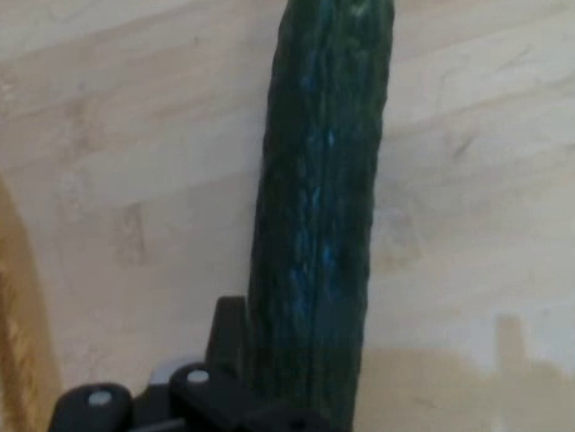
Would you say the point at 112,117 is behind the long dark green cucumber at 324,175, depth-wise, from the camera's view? Yep
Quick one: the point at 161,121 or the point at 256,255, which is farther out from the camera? I'd go with the point at 161,121.
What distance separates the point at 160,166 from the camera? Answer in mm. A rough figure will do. The point at 160,166 sits about 288 millimeters away.
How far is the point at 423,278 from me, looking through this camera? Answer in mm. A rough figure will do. That's 268 millimeters.
